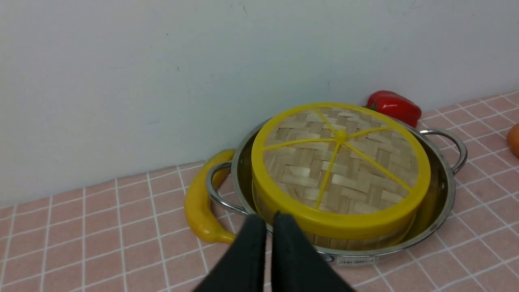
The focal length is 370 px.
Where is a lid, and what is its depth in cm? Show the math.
Pixel: (341, 160)
Edges: (252, 161), (428, 159)
Size in the image = sqrt((428 - 252)^2 + (161 - 159)^2) = 176 px
Actual size ≈ 21.0 cm
Distance = focal length * actual size / size in the image = 370 * 21.0 / 176 = 44.1 cm
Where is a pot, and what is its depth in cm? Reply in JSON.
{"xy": [438, 201], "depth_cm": 43.2}
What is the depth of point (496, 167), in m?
0.554
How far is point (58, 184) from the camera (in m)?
0.537
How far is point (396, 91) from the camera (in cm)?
62.8
